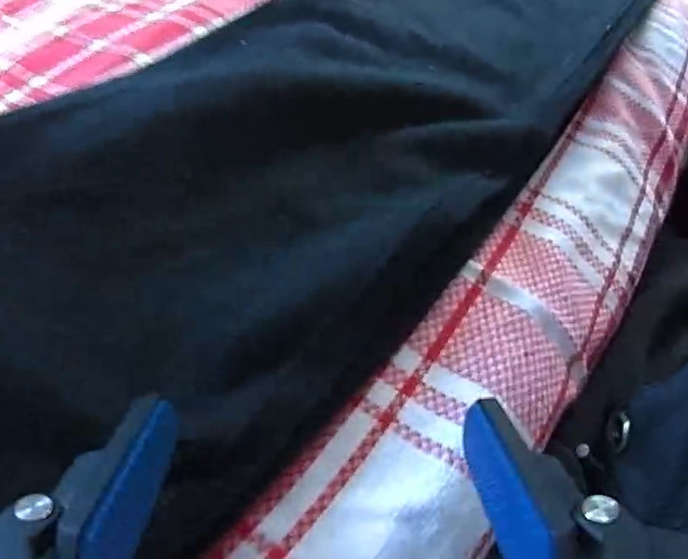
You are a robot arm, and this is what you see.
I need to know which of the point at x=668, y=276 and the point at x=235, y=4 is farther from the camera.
The point at x=235, y=4.

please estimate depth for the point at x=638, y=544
6.3 centimetres.

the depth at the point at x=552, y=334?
16.1 centimetres.

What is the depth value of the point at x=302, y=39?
20.9 centimetres.

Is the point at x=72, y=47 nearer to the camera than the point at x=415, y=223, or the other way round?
The point at x=415, y=223.

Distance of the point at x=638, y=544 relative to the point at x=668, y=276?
19.2 centimetres.

